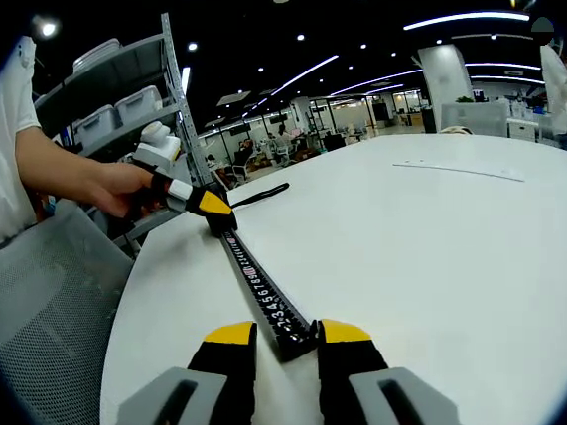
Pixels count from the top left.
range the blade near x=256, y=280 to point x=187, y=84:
169.6 inches
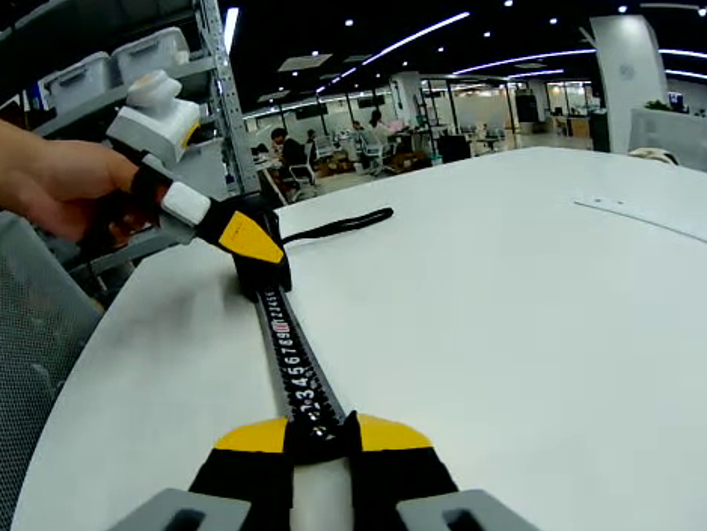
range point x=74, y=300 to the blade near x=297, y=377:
13.0 inches
